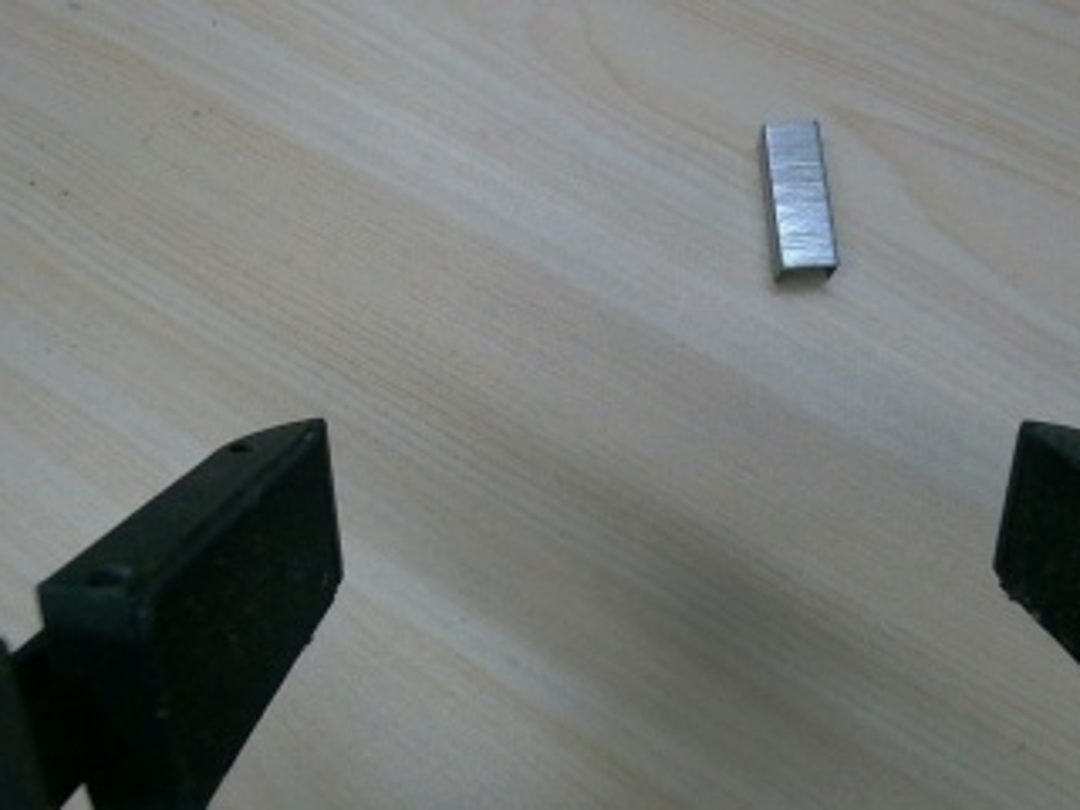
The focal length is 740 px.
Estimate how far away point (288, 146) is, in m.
0.178
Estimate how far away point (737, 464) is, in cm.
15.5
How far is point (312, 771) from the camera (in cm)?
14.5
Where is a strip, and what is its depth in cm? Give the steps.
Position in the image: (798, 197)
Edge pixels: (767, 202), (827, 195)
Span in the image = √((827 − 767)² + (202 − 195)²) = 60 px
Physical span ≈ 1.3 cm
Depth = focal length × physical span ÷ span in the image = 740 × 1.3 ÷ 60 = 16.0 cm
